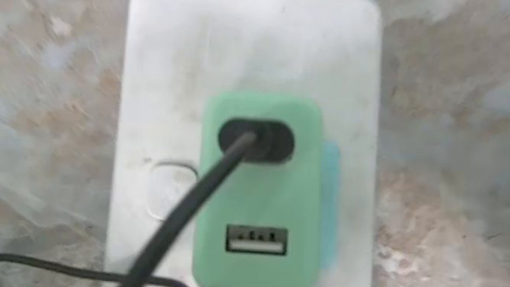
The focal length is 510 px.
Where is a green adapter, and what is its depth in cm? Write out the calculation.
Pixel: (258, 222)
Endpoints: (214, 193), (320, 200)
Apparent size = sqrt((320 - 214)^2 + (200 - 193)^2) = 106 px
True size ≈ 2.1 cm
Distance = focal length * true size / apparent size = 510 * 2.1 / 106 = 10.1 cm
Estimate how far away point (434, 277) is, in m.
0.178
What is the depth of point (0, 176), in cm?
17.6
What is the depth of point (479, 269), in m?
0.178
